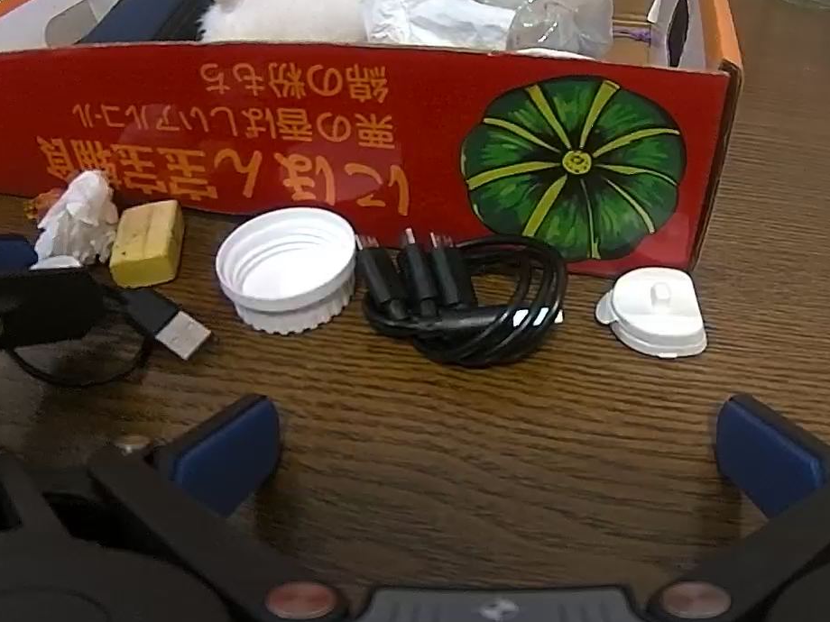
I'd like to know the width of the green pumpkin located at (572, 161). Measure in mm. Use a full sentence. In reality, the green pumpkin located at (572, 161) is 57 millimeters wide.
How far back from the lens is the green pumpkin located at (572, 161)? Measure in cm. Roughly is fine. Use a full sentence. The distance between the lens and the green pumpkin located at (572, 161) is 17 centimeters.
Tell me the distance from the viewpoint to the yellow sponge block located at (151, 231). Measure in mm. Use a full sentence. Along the camera's viewing axis, the yellow sponge block located at (151, 231) is 198 millimeters out.
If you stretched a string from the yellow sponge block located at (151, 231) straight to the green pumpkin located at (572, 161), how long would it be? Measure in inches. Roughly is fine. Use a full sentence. The yellow sponge block located at (151, 231) and the green pumpkin located at (572, 161) sit about 5 inches from each other.
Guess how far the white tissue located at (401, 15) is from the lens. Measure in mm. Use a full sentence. The white tissue located at (401, 15) has a depth from the camera of 236 millimeters.
